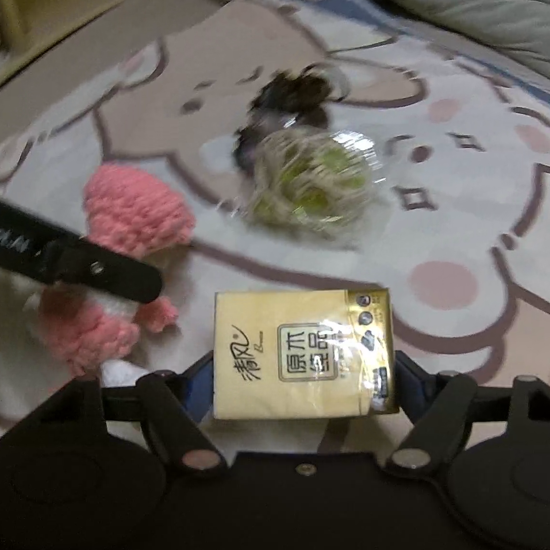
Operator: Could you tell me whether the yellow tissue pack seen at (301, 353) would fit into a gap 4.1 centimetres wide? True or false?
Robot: False
